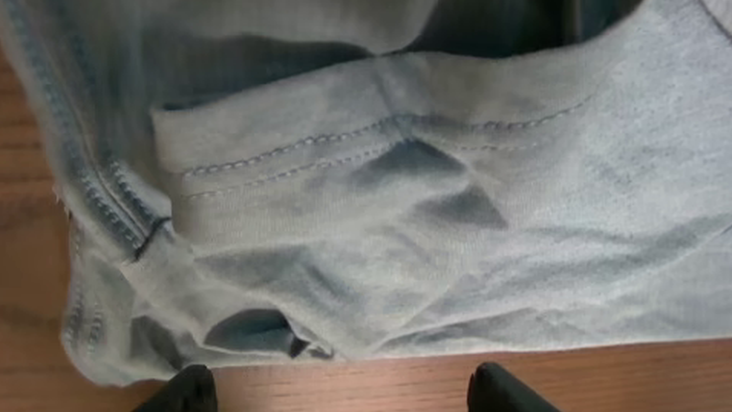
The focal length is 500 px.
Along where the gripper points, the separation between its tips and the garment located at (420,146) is seven centimetres.
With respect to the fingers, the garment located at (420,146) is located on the right.
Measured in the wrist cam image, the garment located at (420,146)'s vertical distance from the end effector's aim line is three centimetres up.
